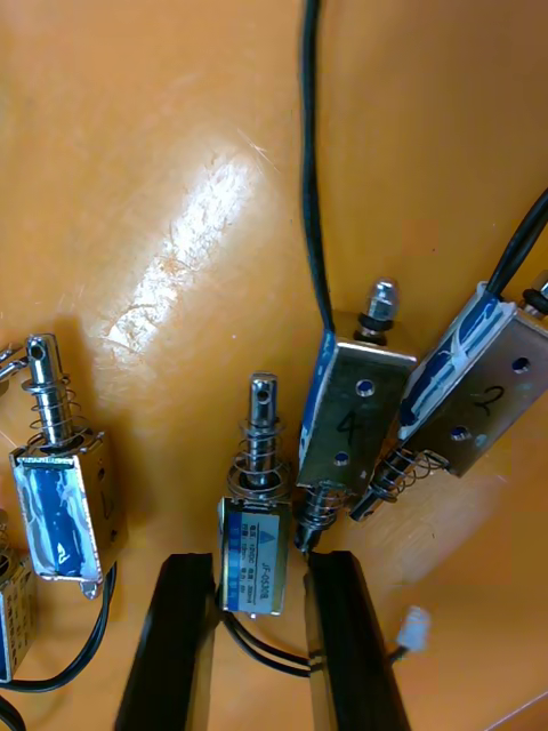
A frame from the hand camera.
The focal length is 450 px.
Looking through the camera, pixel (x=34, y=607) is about twelve centimetres away.
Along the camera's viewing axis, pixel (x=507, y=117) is seven centimetres out.
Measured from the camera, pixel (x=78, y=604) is twelve centimetres away.
